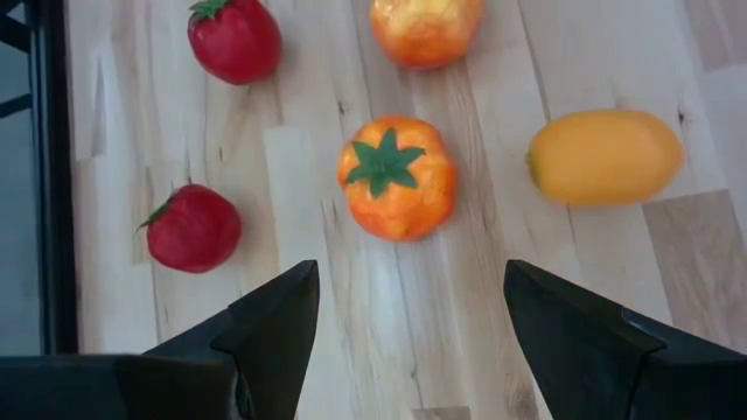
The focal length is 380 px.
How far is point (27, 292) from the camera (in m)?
0.367
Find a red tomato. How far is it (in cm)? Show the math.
Location: (235, 33)
Edge pixels: (190, 42), (281, 42)
Size in the image = 281 - 190 = 91 px
Physical size ≈ 6.8 cm
Depth = focal length * physical size / size in the image = 380 * 6.8 / 91 = 28.4 cm
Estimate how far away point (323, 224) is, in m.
0.301
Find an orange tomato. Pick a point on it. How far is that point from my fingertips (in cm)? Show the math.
Where the fingertips would meet: pixel (412, 280), depth ≈ 11.0 cm
Orange tomato: pixel (395, 167), depth ≈ 22.6 cm
Forward = object depth - fingertip depth = 22.6 - 11.0 = 11.6 cm
Right of the fingertips ≈ 0.1 cm
Down from the fingertips ≈ -4.7 cm
Distance = sqrt(forward^2 + right^2 + down^2) = sqrt(11.6^2 + 0.1^2 + (-4.7)^2) = 12.5 cm
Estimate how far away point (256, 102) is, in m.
0.331
